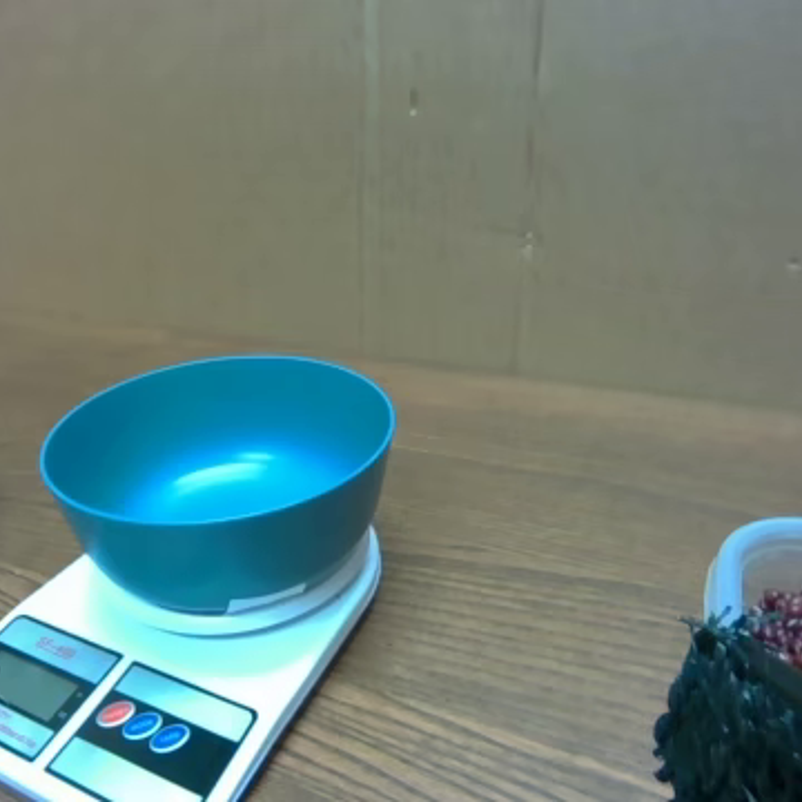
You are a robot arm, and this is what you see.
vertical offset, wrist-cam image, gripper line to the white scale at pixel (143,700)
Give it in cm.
Jog 17.0 centimeters down.

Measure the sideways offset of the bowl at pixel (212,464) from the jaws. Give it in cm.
Probably 7.2 centimeters left.

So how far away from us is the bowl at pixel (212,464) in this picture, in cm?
The camera is 42.1 centimeters from the bowl at pixel (212,464).

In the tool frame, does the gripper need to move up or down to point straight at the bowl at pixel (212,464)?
For pointing at the bowl at pixel (212,464), the required vertical shift in the tool frame is down.

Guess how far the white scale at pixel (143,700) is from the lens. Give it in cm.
It's about 30.2 centimeters away.

